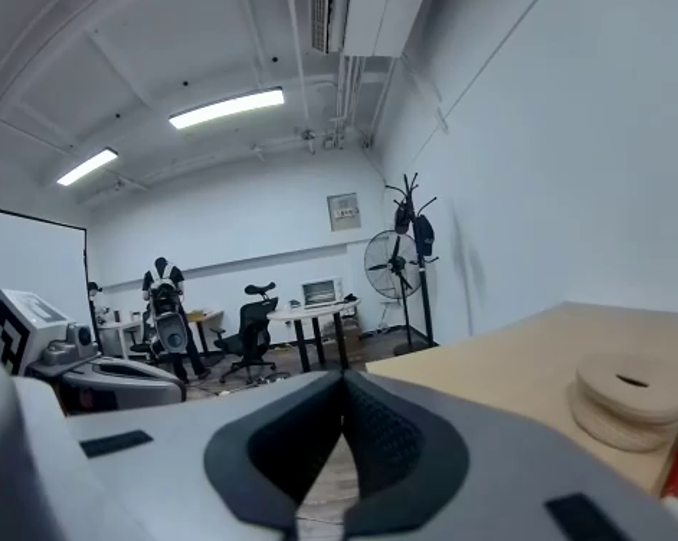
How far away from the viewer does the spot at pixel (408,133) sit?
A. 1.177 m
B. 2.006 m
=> B. 2.006 m
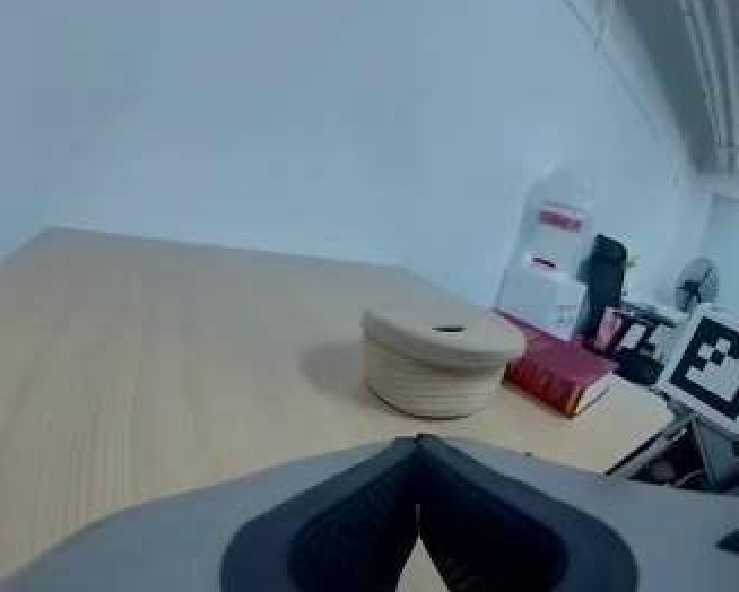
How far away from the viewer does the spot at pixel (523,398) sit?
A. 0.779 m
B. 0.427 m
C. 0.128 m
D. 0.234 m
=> B. 0.427 m
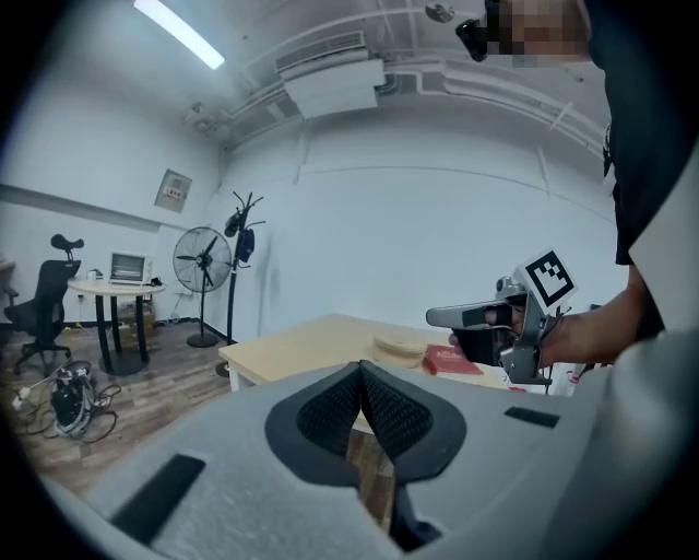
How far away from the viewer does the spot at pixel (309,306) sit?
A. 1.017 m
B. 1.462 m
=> B. 1.462 m
